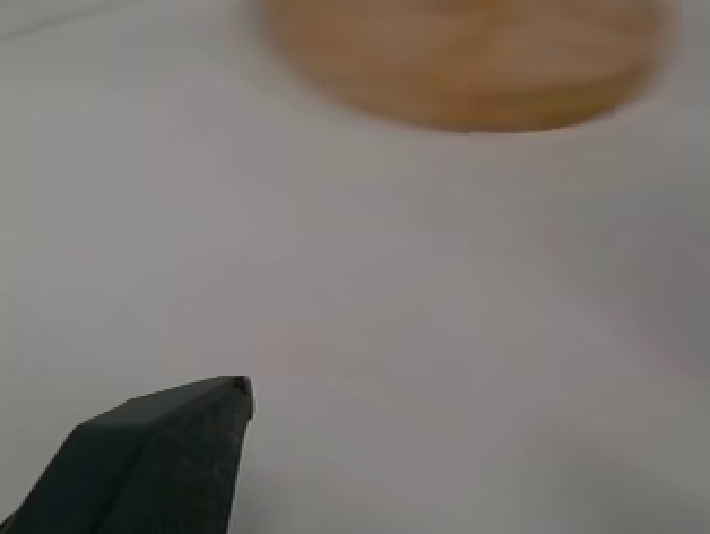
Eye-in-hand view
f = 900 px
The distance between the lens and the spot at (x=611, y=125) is 249 millimetres.
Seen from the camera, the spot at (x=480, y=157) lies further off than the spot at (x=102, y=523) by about 171 millimetres.
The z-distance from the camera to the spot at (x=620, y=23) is 274 millimetres.
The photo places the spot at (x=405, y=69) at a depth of 261 millimetres.
